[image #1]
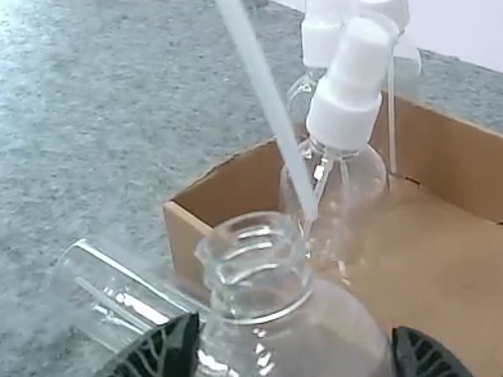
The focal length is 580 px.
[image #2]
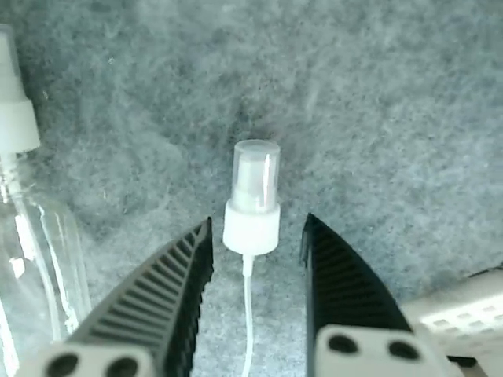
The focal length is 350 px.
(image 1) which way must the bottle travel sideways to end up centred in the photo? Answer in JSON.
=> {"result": "left"}
